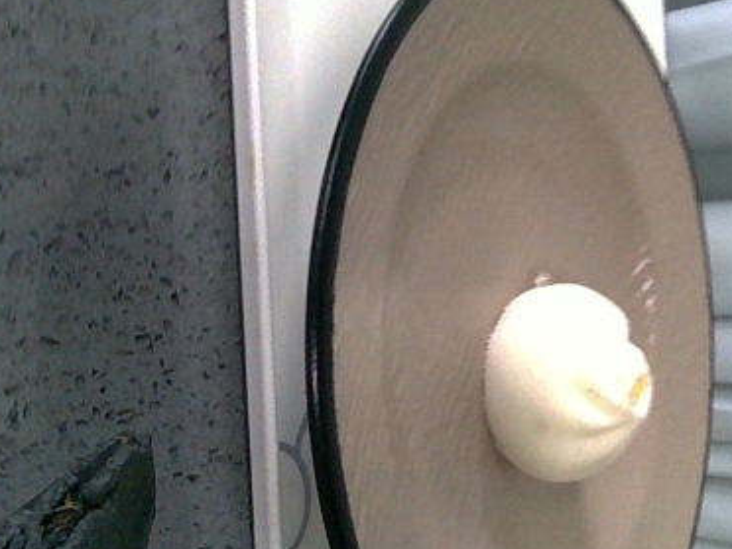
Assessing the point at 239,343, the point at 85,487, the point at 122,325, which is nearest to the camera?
the point at 85,487

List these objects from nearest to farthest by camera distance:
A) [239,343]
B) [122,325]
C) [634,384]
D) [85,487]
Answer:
1. [85,487]
2. [122,325]
3. [239,343]
4. [634,384]

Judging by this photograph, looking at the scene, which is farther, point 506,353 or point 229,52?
point 506,353

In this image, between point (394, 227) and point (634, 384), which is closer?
point (394, 227)

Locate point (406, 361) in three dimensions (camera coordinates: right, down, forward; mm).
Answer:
(10, 22, 196)

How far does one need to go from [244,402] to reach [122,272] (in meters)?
0.04

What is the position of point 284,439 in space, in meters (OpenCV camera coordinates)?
(-0.020, 0.040, 0.192)

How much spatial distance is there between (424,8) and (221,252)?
0.07 metres

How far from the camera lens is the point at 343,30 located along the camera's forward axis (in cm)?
22.4

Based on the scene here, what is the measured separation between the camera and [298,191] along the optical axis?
203 millimetres

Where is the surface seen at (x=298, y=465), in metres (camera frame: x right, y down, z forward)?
(-0.017, 0.048, 0.196)

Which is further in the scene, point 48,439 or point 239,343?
point 239,343

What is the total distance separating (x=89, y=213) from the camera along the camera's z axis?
165 millimetres

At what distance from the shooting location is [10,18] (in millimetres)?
155

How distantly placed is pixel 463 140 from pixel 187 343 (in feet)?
0.30

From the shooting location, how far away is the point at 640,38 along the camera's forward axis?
0.26 m

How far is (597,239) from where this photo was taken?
274 millimetres

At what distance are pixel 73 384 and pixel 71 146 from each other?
0.05 meters

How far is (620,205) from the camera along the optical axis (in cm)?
28.0

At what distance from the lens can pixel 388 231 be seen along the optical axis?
17.8 centimetres

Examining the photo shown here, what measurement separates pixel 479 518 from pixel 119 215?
125mm

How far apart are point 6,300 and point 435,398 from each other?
0.11m

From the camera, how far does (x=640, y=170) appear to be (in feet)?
0.93
